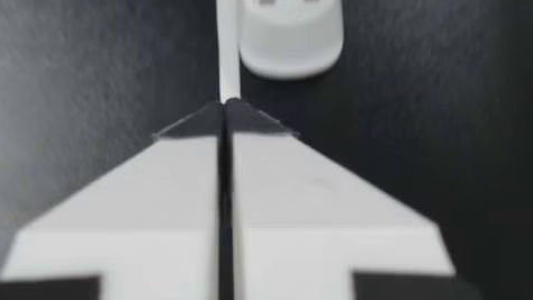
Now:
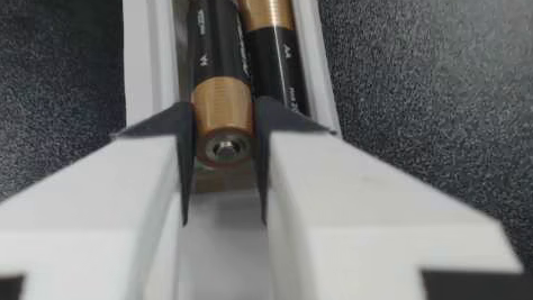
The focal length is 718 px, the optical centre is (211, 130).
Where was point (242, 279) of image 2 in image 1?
[281, 54]
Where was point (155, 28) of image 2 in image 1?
out of view
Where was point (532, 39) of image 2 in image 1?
out of view
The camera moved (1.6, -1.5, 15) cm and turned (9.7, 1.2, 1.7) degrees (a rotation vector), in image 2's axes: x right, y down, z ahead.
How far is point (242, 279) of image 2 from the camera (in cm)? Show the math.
Match in image 1: (281, 54)
Lens distortion: small
With the camera's turn undone = (281, 54) rotated by (-9.7, -1.2, -1.7) degrees = (265, 174)
Disparity in y = 174 - 279 = -105 px
Pixels from centre = 174 - 130 = 44 px
Depth = (focal length × move down - pixels from centre × move ahead) / disparity = (718 × (-1.5) - 44 × 15) / (-105) = (-1077 - 660) / (-105) = -1737 / (-105) = 16.5 cm
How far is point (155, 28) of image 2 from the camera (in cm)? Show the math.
Match in image 1: out of view, so can't triangulate
Depth by eye ≈ 17.7 cm
